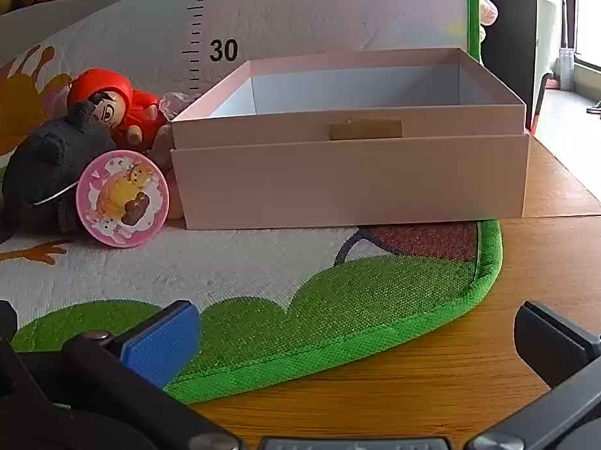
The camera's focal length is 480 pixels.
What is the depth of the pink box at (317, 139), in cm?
26.2
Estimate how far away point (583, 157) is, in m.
1.951
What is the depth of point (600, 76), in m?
2.862
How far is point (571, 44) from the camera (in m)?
3.281
